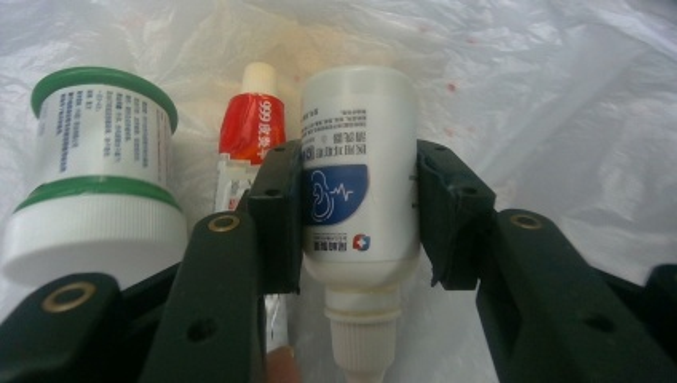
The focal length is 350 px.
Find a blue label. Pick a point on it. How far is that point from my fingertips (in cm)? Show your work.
Where the fingertips would meet: pixel (354, 176), depth ≈ 10.8 cm
Blue label: pixel (339, 193), depth ≈ 8.5 cm
Ahead = object depth − fingertip depth = 8.5 − 10.8 = -2.3 cm
Right of the fingertips ≈ -0.5 cm
Down from the fingertips ≈ 0.5 cm
Distance = √(ahead² + right² + down²) = √((-2.3)² + (-0.5)² + 0.5²) = 2.4 cm
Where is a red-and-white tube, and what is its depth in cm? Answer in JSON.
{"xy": [257, 130], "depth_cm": 12.1}
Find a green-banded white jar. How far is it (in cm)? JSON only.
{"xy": [98, 160], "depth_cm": 8.8}
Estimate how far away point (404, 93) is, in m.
0.09
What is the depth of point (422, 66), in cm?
16.4
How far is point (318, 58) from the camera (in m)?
0.15
